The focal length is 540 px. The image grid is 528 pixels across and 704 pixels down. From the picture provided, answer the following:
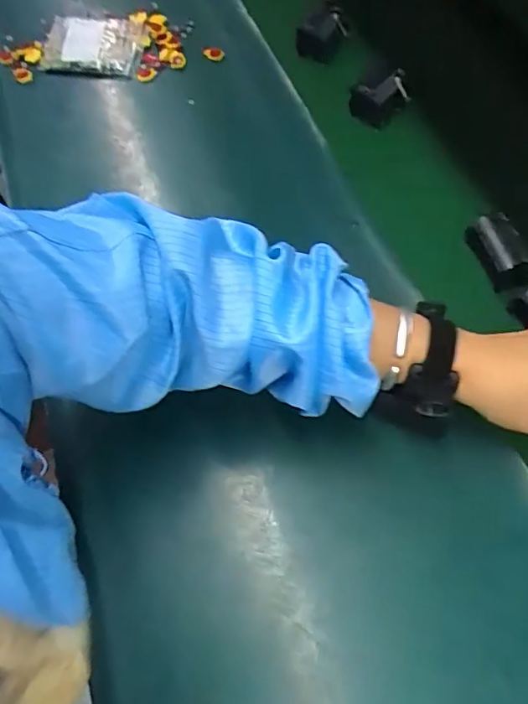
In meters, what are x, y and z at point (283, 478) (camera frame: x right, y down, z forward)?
(0.016, 0.102, 0.436)

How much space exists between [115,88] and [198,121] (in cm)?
13.2

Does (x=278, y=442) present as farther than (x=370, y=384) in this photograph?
Yes

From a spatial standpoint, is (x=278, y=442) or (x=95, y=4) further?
(x=95, y=4)

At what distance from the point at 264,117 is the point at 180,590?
1.748 ft

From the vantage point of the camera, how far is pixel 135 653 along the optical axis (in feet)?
1.271

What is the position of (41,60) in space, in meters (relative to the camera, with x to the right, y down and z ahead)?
(-0.306, -0.400, 0.744)

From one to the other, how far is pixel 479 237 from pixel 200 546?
1.257ft

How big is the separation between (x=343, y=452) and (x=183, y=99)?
504 millimetres

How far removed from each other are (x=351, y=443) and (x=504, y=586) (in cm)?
14.7

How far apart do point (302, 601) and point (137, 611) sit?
123 millimetres

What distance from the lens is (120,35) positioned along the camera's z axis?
2.493 ft

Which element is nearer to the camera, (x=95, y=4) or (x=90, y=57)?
(x=90, y=57)

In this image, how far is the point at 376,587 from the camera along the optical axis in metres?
0.400

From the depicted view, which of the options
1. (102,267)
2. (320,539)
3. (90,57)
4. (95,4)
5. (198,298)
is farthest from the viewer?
(95,4)

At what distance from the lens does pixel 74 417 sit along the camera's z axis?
457 millimetres

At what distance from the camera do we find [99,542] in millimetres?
426

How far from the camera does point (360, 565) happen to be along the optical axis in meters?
0.408

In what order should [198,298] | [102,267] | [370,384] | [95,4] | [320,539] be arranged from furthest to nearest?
[95,4] > [320,539] > [370,384] > [198,298] > [102,267]

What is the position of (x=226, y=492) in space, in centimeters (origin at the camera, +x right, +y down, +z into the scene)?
(-3.0, 11.3, 43.6)

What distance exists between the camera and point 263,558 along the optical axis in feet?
1.364

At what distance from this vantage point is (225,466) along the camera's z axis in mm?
443

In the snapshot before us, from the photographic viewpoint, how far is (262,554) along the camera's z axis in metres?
0.417
